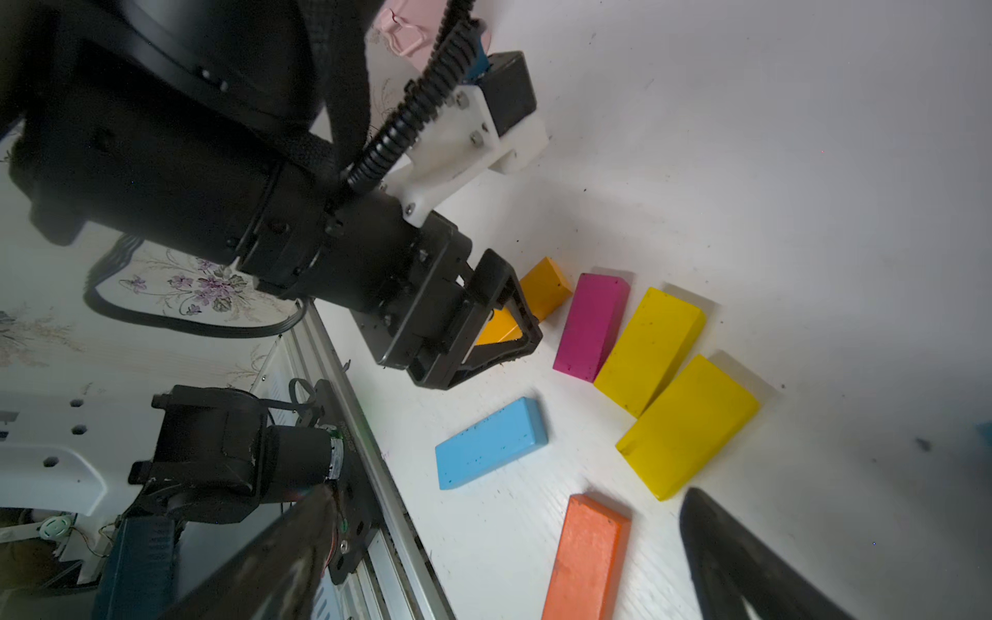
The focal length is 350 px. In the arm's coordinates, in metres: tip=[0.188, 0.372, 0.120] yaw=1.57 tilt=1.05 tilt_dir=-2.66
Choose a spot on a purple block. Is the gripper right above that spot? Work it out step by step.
Purple block: at (597, 300)
Going straight down, the gripper lands at: (642, 493)
Error right in the picture ≈ -0.007 m
Error up in the picture ≈ 0.097 m
Picture right, in the arm's axes = (cos(yaw), sin(yaw)) = (cos(1.57), sin(1.57)) = (0.001, 1.000)
Picture up, in the arm's axes = (-sin(yaw), cos(yaw)) = (-1.000, 0.001)
Move = error right × picture right + error up × picture up = -0.007 × (0.001, 1.000) + 0.097 × (-1.000, 0.001) = (-0.097, -0.007) m
Goal = tip + move = (0.188, 0.372) + (-0.097, -0.007) = (0.091, 0.365) m
Distance to move = √((-0.097)² + (-0.007)²) = 0.097 m
Lined up (within 0.02 m)? 0.097 ≥ 0.02, so no
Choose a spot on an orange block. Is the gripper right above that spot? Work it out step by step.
Orange block: at (584, 586)
Going straight down, the gripper lands at: (642, 493)
Error right in the picture ≈ -0.030 m
Error up in the picture ≈ -0.039 m
Picture right, in the arm's axes = (cos(yaw), sin(yaw)) = (cos(1.57), sin(1.57)) = (0.001, 1.000)
Picture up, in the arm's axes = (-sin(yaw), cos(yaw)) = (-1.000, 0.001)
Move = error right × picture right + error up × picture up = -0.030 × (0.001, 1.000) + (-0.039) × (-1.000, 0.001) = (0.039, -0.030) m
Goal = tip + move = (0.188, 0.372) + (0.039, -0.030) = (0.227, 0.342) m
Distance to move = √(0.039² + (-0.030)²) = 0.049 m
Lined up (within 0.02 m)? 0.049 ≥ 0.02, so no
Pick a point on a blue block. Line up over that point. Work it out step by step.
Blue block: at (508, 435)
Going straight down, the gripper lands at: (642, 493)
Error right in the picture ≈ -0.074 m
Error up in the picture ≈ 0.028 m
Picture right, in the arm's axes = (cos(yaw), sin(yaw)) = (cos(1.57), sin(1.57)) = (0.001, 1.000)
Picture up, in the arm's axes = (-sin(yaw), cos(yaw)) = (-1.000, 0.001)
Move = error right × picture right + error up × picture up = -0.074 × (0.001, 1.000) + 0.028 × (-1.000, 0.001) = (-0.028, -0.074) m
Goal = tip + move = (0.188, 0.372) + (-0.028, -0.074) = (0.160, 0.298) m
Distance to move = √((-0.028)² + (-0.074)²) = 0.079 m
Lined up before moving (within 0.02 m)? 0.079 ≥ 0.02, so no
